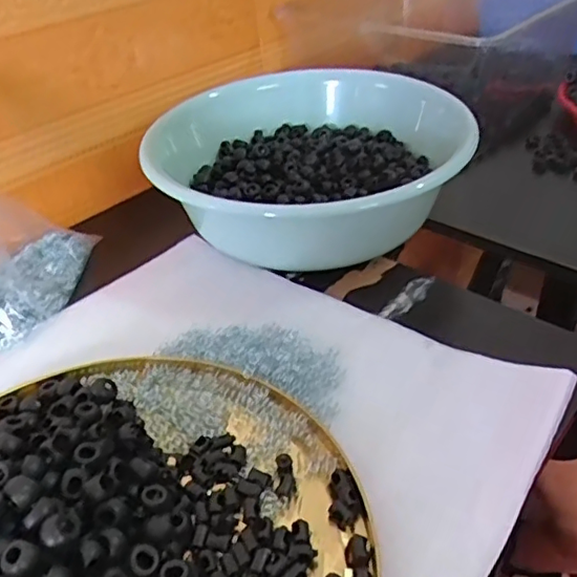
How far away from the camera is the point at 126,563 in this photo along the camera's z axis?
29.5 centimetres

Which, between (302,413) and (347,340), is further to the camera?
(347,340)

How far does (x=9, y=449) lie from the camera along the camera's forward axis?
1.135 ft

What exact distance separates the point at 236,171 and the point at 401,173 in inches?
6.17

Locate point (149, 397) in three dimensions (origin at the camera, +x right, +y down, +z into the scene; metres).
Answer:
(-0.094, 0.074, 0.409)

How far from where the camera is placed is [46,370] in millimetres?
448

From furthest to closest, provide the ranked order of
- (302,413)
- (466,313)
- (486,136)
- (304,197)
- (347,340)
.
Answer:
1. (486,136)
2. (304,197)
3. (466,313)
4. (347,340)
5. (302,413)

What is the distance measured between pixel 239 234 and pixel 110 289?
0.409 ft

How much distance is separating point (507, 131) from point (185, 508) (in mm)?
553

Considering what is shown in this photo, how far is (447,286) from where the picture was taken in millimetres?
506

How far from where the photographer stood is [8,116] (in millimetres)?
548

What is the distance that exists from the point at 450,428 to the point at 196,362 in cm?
17.8

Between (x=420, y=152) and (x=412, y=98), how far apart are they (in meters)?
0.055

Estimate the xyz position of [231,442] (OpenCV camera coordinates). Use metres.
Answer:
(-0.035, 0.095, 0.373)

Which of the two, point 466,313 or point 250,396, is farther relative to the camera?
point 466,313

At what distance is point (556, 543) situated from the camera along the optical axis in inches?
36.47

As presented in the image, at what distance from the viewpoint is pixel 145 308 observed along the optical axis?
0.497m

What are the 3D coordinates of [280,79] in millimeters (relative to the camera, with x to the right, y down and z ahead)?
(-8, -209, 601)

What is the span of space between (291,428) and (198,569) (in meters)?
0.104

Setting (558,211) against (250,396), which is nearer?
(250,396)

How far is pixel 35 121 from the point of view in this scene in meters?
0.574

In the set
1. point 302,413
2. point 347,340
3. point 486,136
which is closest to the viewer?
point 302,413

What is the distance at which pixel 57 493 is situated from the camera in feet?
1.066
